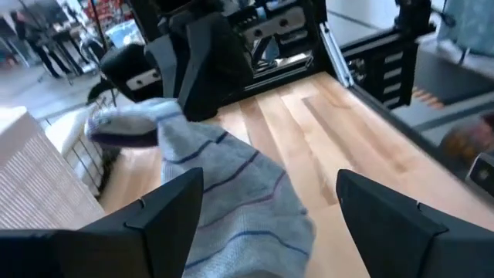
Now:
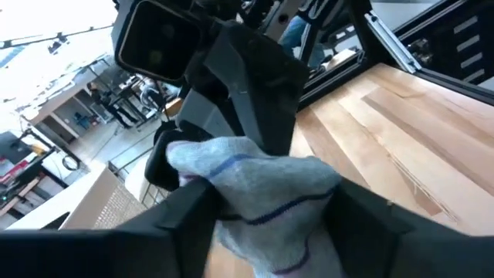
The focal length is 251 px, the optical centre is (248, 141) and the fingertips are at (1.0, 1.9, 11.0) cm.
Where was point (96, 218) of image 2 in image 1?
[5, 162]
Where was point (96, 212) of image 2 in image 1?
[7, 155]
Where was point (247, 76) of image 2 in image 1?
[205, 59]
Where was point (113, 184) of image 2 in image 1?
[32, 130]
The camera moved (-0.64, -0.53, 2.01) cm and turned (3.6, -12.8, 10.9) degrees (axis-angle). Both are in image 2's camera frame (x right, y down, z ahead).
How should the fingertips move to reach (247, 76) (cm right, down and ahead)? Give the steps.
In image 1: (205, 59)
Lens distortion: small
Corrected for the turn = (205, 59) rotated by (-3.6, 12.8, -10.9) degrees = (249, 81)
Shift in y = 81 - 76 = 5 px, too small to triangulate
Estimated depth: about 13.0 cm
Right of the camera = (x - centre x) * depth / focal length = (247 - 248) * 13.0 / 251 = -0.1 cm
Down from the camera = (y - centre y) * depth / focal length = (76 - 141) * 13.0 / 251 = -3.4 cm
From the fingertips = (right, down, depth) - fingertips = (-0.1, -3.4, 13.0) - (1.0, 1.9, 11.0) = (-1.1, -5.3, 2.0) cm
Would the fingertips close on that exact spot? no
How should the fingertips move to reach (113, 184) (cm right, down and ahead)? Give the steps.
In image 1: (32, 130)
Lens distortion: small
Corrected for the turn = (32, 130) rotated by (-3.6, 12.8, -10.9) degrees = (117, 177)
Shift in y = 177 - 184 = -7 px, too small to triangulate
Estimated depth: about 29.6 cm
Right of the camera: about -16.2 cm
Down from the camera: about 5.1 cm
From the fingertips = (right, down, depth) - fingertips = (-16.2, 5.1, 29.6) - (1.0, 1.9, 11.0) = (-17.2, 3.2, 18.6) cm
Would the fingertips close on that exact spot? no
